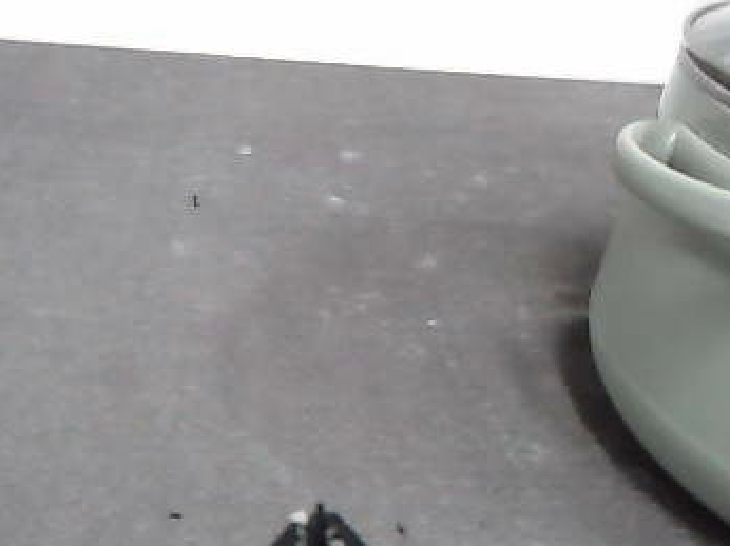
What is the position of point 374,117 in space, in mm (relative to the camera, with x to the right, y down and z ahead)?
(6, -107, 673)

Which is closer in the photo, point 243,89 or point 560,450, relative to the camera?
point 560,450

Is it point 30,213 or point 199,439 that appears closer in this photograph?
point 199,439

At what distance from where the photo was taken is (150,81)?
688mm

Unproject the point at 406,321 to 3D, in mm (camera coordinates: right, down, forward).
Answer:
(18, 22, 428)

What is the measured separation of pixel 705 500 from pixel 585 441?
59 mm

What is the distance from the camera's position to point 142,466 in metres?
0.32

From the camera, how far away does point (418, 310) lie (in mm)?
437

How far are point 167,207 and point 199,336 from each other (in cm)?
13.0

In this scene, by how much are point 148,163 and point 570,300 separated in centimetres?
25.2

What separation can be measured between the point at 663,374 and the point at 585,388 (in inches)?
3.18

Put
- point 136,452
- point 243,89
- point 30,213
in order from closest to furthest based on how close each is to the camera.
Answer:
point 136,452
point 30,213
point 243,89

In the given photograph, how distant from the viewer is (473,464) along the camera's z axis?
34.1 cm

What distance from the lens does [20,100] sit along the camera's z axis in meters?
0.62

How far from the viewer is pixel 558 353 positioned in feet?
1.37

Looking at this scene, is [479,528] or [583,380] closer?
[479,528]

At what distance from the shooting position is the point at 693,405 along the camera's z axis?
0.30 m

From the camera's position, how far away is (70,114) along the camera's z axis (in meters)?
0.61

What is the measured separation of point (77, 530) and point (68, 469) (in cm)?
3.0

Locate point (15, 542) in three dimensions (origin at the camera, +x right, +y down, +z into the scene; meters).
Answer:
(-0.105, 0.081, 0.278)

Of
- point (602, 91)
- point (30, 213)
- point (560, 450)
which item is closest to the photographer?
point (560, 450)

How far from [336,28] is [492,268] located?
0.35 metres

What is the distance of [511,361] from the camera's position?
0.41 metres
